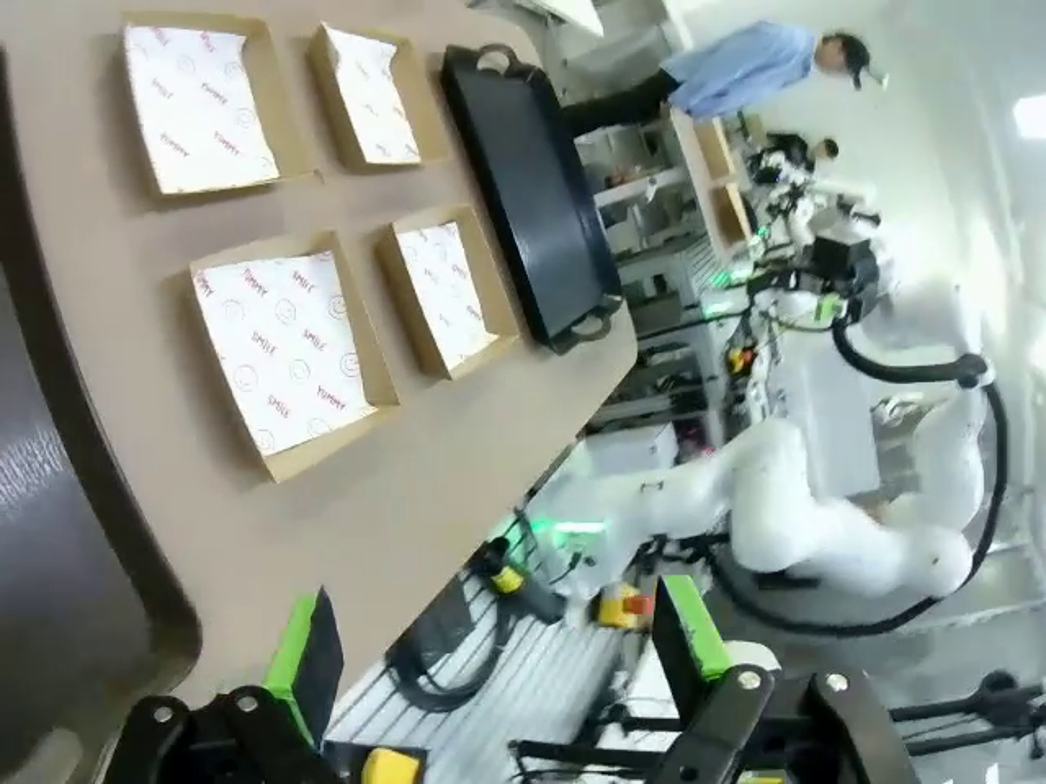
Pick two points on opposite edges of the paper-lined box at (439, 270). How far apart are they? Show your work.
Actual size ≈ 15.6 cm
Opposite edges: (418, 214), (477, 365)
Size in the image = sqrt((477 - 418)^2 + (365 - 214)^2) = 162 px
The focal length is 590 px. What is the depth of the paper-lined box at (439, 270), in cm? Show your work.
Distance from the camera = focal length * actual size / size in the image = 590 * 15.6 / 162 = 56.8 cm
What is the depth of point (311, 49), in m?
0.437
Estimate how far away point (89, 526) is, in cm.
25.3
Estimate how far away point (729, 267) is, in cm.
264.4
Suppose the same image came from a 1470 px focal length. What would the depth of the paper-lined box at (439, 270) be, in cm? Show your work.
Distance from the camera = focal length * actual size / size in the image = 1470 * 15.6 / 162 = 141.6 cm
